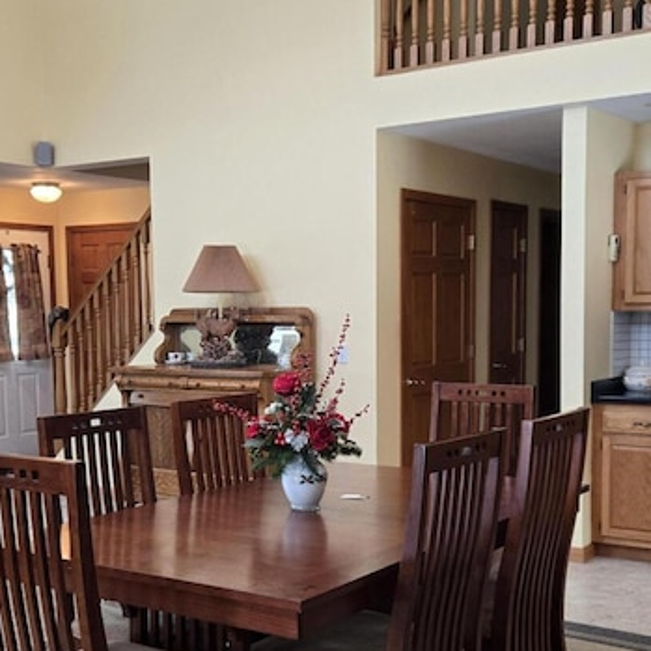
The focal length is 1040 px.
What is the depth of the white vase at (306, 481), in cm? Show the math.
Edges: (300, 456), (300, 512)
Actual size ≈ 17.3 cm
Apparent size = 512 − 456 = 56 px
Distance from the camera = focal length × actual size ÷ apparent size = 1040 × 17.3 ÷ 56 = 321.3 cm
